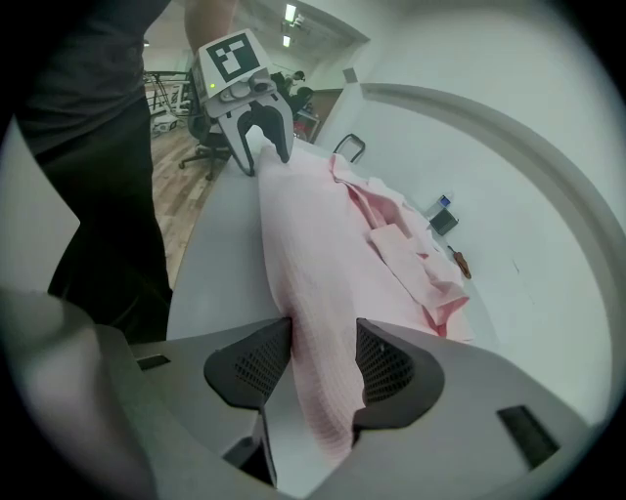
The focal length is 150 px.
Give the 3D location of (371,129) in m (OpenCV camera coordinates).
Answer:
(0.541, -1.225, 1.232)

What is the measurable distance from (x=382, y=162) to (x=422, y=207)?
0.572m

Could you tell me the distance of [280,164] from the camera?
0.734 ft

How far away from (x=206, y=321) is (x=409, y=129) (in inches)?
58.35

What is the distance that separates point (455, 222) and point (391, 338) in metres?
0.894

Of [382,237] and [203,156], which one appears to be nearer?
[382,237]

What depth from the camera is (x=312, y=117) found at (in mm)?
2401

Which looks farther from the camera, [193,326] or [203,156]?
[203,156]

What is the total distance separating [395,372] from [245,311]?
0.106 meters

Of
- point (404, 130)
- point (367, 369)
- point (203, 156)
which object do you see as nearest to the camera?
point (367, 369)

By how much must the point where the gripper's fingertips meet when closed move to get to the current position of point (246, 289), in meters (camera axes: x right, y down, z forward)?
(-0.053, -0.018, 0.007)

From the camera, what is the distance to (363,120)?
1.341m

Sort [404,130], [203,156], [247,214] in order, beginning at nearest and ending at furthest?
[247,214], [404,130], [203,156]

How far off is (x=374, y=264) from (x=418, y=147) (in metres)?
1.186

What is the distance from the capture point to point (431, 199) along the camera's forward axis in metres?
0.756

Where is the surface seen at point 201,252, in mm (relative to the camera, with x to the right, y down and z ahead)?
(-106, 4, 112)

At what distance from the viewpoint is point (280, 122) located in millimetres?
182

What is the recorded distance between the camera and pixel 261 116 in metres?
0.170

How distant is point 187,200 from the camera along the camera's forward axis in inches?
36.06

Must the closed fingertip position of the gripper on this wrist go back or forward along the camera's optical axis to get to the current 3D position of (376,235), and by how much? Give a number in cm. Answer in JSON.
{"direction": "forward", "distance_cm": 6.3}

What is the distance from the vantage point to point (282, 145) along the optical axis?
0.203 metres

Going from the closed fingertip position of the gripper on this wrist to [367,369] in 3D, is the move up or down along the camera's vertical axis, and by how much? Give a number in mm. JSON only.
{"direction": "down", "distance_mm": 21}

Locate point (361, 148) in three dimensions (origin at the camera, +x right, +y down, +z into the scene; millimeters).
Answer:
(443, -1028, 1329)

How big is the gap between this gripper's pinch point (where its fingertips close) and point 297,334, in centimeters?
1.6

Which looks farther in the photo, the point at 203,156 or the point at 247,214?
the point at 203,156

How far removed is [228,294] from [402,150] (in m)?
1.359

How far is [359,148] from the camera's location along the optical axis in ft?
4.464
